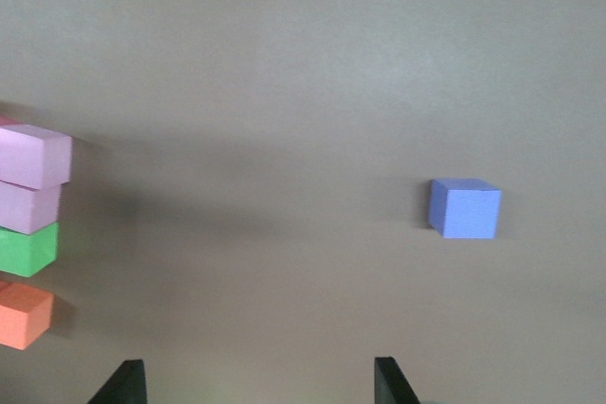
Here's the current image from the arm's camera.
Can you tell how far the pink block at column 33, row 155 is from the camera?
Looks like 458 mm.
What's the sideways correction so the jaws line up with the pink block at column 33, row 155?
Around 287 mm to the left.
